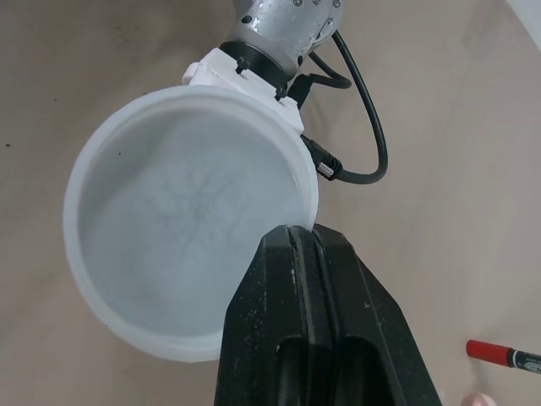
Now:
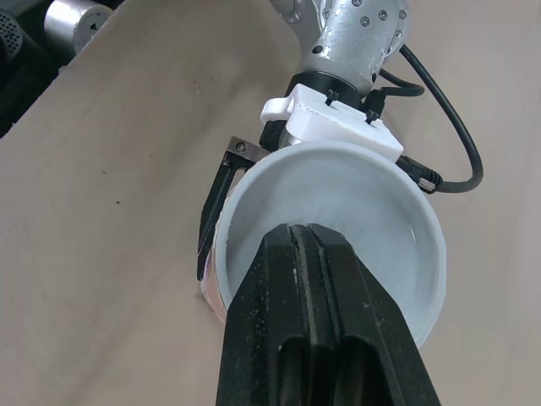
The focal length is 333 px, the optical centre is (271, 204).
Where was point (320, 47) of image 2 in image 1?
[250, 18]
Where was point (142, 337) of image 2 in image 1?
[15, 302]
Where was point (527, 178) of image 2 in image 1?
[430, 189]
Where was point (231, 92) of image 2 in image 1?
[158, 51]
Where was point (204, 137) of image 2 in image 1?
[121, 93]
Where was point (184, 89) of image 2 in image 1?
[104, 35]
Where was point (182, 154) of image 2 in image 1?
[91, 107]
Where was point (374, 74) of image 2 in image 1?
[300, 57]
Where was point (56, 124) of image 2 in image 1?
out of view
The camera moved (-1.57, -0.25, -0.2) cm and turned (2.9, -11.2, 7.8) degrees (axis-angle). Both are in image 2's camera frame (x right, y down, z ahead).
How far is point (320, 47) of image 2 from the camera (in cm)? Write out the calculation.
In image 1: (250, 18)
Lens distortion: small
Without the rotation = (250, 18) rotated by (-2.9, 11.2, -7.8) degrees = (291, 40)
Parallax in x = 291 - 320 = -29 px
Pixels from centre = 291 - 271 = 20 px
Depth = (focal length × move right - pixels from centre × move ahead) / parallax = (333 × (-1.57) - 20 × (-0.2)) / (-29) = (-522.81 - (-4)) / (-29) = -518.81 / (-29) = 17.9 cm
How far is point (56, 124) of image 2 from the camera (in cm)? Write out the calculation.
In image 1: out of view, so can't triangulate
Estimated depth ≈ 21.4 cm
